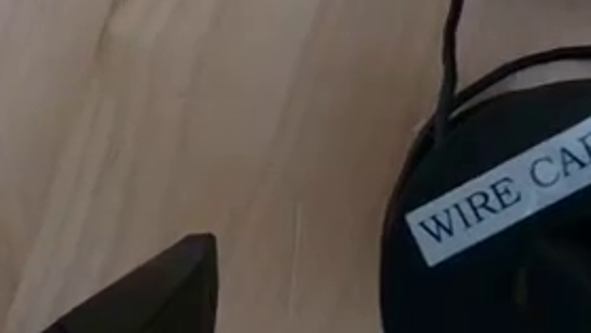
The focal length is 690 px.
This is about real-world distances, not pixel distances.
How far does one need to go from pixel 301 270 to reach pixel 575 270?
0.223ft

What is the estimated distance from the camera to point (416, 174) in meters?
0.107

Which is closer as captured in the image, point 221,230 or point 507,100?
point 507,100

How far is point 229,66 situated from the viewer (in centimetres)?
14.7

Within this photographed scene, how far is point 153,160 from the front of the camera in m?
0.150

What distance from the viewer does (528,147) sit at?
0.339 ft

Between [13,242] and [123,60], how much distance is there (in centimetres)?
4.8

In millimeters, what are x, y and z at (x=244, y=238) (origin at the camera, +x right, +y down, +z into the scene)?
(-11, 15, 149)

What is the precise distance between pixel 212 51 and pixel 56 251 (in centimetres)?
5.7

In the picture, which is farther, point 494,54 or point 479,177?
point 494,54

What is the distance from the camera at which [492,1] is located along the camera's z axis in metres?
0.138

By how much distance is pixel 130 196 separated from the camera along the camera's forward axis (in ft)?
0.497

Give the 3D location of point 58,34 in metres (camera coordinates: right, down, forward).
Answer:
(-0.052, -0.029, 0.152)

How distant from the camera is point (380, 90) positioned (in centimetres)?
14.3

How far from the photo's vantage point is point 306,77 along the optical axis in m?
0.145

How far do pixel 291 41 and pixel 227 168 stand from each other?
0.030m

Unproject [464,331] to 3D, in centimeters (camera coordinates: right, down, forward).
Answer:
(2.6, 2.6, 10.7)

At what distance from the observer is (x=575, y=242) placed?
0.102 m

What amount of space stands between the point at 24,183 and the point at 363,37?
82 millimetres

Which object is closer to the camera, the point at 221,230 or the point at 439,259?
the point at 439,259
